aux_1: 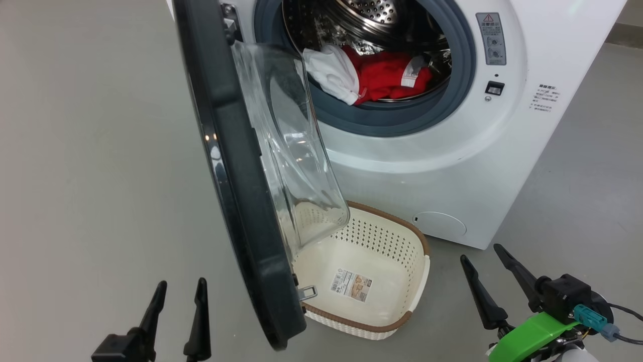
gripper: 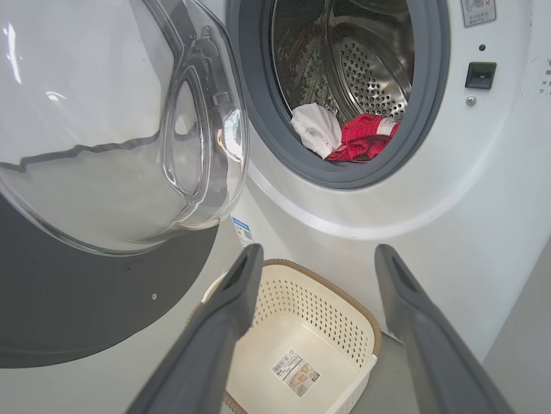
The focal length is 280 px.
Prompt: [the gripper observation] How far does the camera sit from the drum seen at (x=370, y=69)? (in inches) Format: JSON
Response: {"value_in": 26.9}

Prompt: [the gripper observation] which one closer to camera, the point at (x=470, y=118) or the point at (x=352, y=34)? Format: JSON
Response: {"value": "point at (x=470, y=118)"}

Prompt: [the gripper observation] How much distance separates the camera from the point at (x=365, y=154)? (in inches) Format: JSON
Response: {"value_in": 18.5}

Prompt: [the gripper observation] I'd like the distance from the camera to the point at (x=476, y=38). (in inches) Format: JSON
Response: {"value_in": 9.0}

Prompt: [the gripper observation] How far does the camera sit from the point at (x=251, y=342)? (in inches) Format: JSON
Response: {"value_in": 22.7}

